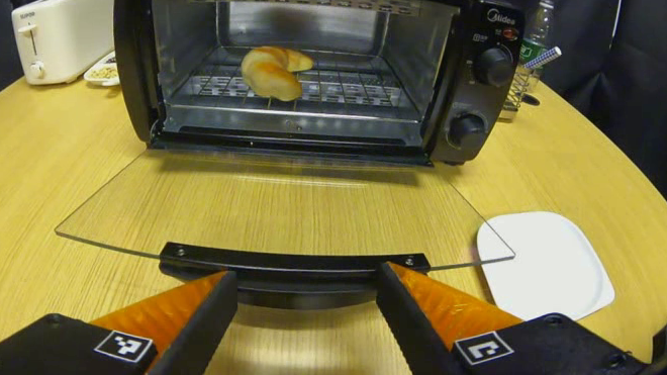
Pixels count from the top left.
**how far away is point [200, 169] from the camera in this shot
Tell me briefly.**
Depth: 0.273 metres.

**Am I right that point [202, 155] is closer to the camera than point [159, 228], or not? True or false?**
false

**What's the depth to point [484, 10]? Tell me briefly.**
Looks like 0.182 metres.

**If you stretched a string from point [451, 11] straight to point [159, 228], how long would it be? Tell me briefly.**
roughly 0.286 metres

**Which one is closer up, point [494, 325] or point [451, 11]? Tell me briefly.**
Point [494, 325] is the nearer one.

**Point [208, 36] — depth? Tell me briefly.**
About 0.327 metres from the camera.

**what is distance between point [208, 36] and point [200, 169]
Tell me briefly.**
The distance is about 0.196 metres.

